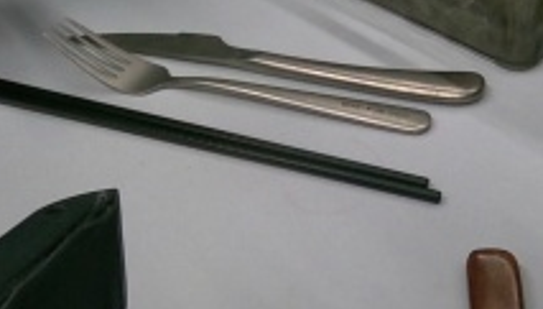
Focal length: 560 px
Input: For the surface at (87, 95) and the surface at (3, 19), which is farther from the camera?
Output: surface at (3, 19)
Input: For the surface at (294, 264) and the surface at (65, 259), which is farther from the camera?
Output: surface at (294, 264)
Input: camera to the surface at (345, 279) distance pls
I need it in mm.
Output: 180
